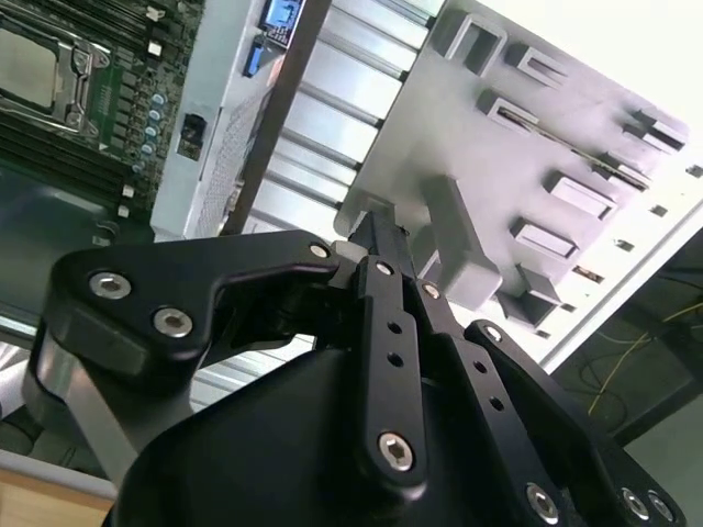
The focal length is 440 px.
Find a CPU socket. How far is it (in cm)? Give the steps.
Location: (49, 63)
Opposite edges: (38, 125), (56, 26)
Size in pixels = √((56 - 38)² + (125 - 26)²) = 101 px
Actual size ≈ 7.6 cm
Distance from the camera = focal length · actual size / size in pixels = 440 · 7.6 / 101 = 33.1 cm
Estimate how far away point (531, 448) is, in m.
0.077
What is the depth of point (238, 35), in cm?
16.2
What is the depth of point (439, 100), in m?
0.329
